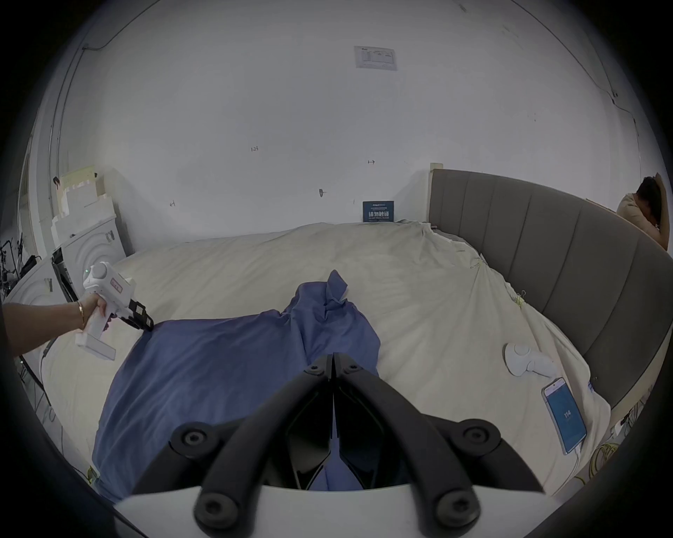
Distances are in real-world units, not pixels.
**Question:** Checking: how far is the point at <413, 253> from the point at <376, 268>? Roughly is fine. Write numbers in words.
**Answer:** sixteen centimetres

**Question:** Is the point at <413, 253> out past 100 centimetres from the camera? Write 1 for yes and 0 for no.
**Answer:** 0

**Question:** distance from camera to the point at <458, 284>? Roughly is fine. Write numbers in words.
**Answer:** forty-six centimetres

